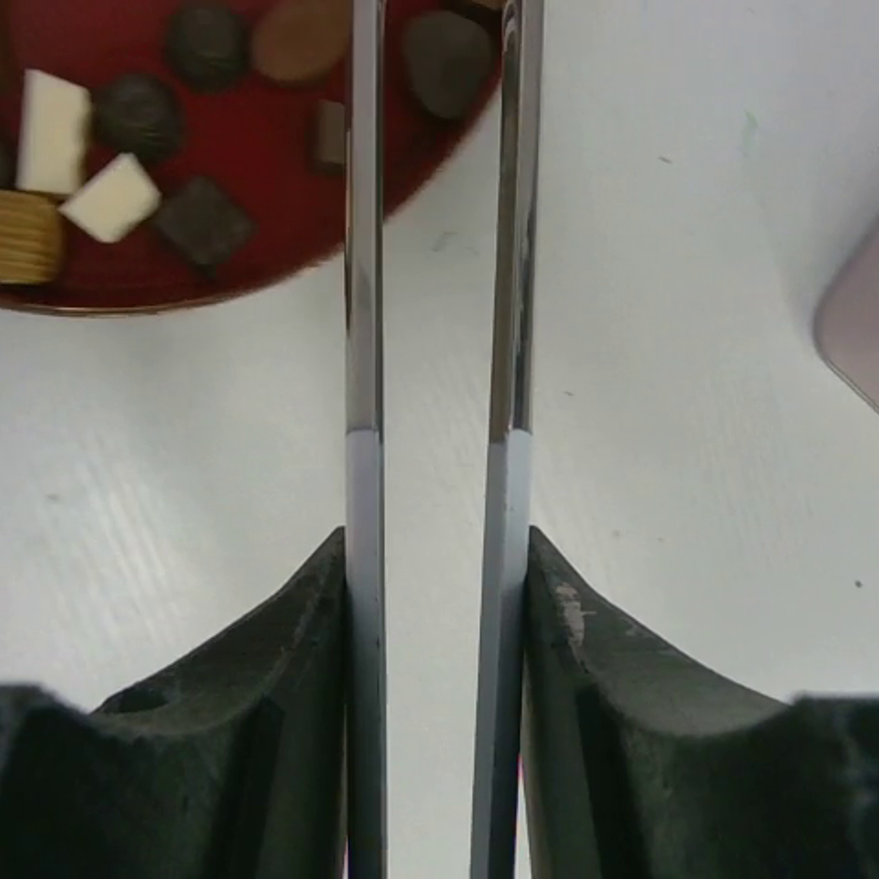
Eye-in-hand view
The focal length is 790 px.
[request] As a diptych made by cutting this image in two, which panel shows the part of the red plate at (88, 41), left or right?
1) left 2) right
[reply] 1
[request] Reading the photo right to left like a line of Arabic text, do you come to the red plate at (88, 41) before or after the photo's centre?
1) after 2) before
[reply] 1
